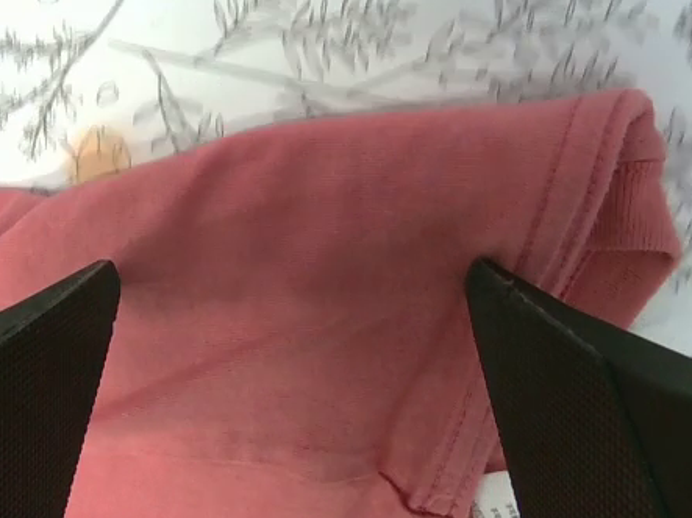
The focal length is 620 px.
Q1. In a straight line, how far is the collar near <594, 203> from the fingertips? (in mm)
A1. about 69 millimetres

